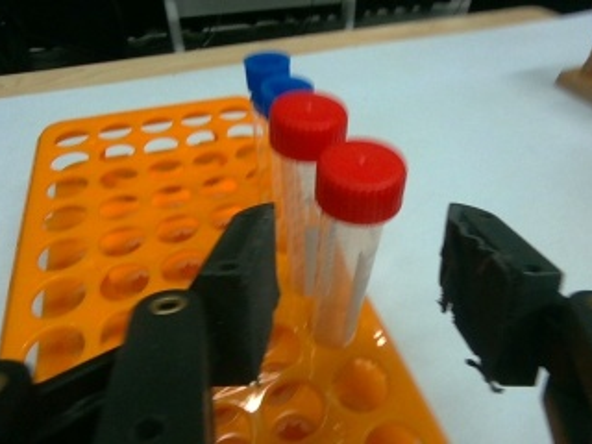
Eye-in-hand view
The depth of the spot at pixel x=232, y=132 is 240 millimeters.
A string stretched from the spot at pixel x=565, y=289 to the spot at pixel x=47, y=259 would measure 254 millimeters.
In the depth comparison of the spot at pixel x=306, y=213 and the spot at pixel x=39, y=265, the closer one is the spot at pixel x=306, y=213.
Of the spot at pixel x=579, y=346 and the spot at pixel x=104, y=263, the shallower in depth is the spot at pixel x=579, y=346.
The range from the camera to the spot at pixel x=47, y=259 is 168 millimeters.
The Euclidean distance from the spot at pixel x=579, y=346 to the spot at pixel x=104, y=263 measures 160 millimeters.
